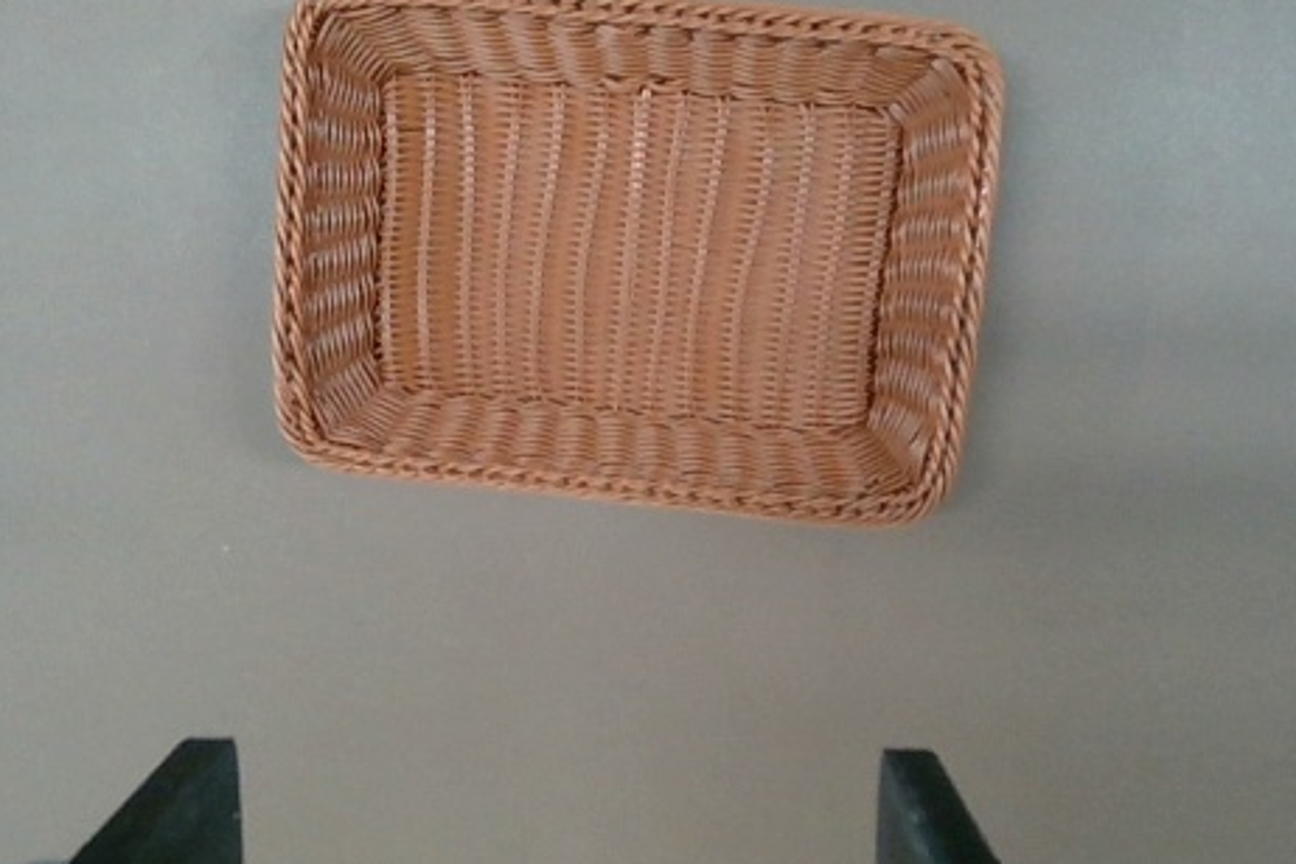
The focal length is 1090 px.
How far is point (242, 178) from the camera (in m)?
0.590
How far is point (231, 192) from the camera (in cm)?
59.1
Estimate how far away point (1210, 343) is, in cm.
58.0
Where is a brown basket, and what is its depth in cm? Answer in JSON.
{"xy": [332, 248], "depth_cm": 56.4}
